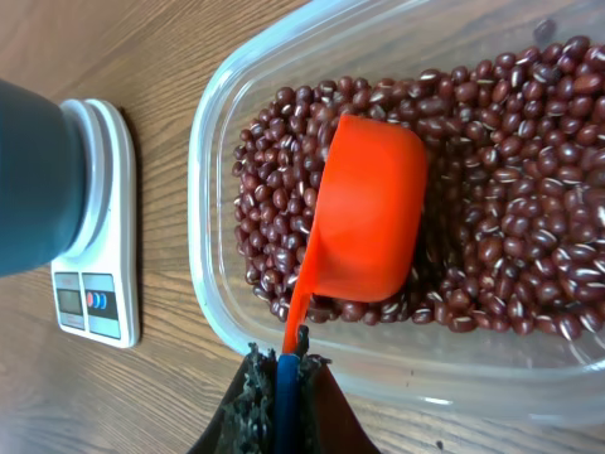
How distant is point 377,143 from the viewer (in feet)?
0.402

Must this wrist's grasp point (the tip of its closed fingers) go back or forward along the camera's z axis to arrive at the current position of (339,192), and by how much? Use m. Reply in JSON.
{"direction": "forward", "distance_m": 0.023}

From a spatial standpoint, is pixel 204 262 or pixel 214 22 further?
pixel 214 22

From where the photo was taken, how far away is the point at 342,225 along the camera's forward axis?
0.386 feet

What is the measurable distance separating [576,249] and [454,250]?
36 mm

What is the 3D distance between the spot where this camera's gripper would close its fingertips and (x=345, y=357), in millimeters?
116

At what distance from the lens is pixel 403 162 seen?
121 millimetres

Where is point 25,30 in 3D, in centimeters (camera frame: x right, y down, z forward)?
(-41.6, -29.5, 60.1)

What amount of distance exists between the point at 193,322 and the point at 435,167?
0.211 m

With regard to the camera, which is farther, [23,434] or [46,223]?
[23,434]

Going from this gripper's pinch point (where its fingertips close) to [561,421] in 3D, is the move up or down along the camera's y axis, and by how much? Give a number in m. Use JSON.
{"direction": "down", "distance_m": 0.034}

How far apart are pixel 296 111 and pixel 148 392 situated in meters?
0.275

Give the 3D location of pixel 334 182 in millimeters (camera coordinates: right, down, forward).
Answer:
(9, -13, 118)

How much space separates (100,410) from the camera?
387mm

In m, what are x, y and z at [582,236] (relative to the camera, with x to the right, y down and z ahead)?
(0.080, 0.003, 0.117)

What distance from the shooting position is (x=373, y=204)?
11.7 centimetres

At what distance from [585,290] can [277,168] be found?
0.108m

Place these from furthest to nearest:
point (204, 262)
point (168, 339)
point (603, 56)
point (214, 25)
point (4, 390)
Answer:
point (4, 390) → point (168, 339) → point (214, 25) → point (204, 262) → point (603, 56)

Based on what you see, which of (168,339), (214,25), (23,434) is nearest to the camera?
(214,25)

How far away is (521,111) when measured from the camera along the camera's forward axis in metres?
0.136

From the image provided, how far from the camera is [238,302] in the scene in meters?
0.160

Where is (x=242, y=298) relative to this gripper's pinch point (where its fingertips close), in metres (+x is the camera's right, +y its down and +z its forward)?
(-0.022, -0.006, 0.068)

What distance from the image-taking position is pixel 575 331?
0.362 feet

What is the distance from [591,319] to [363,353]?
107 mm

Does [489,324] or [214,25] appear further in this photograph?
[214,25]

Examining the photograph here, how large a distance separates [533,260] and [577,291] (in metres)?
0.017

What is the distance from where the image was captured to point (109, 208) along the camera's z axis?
1.090 feet
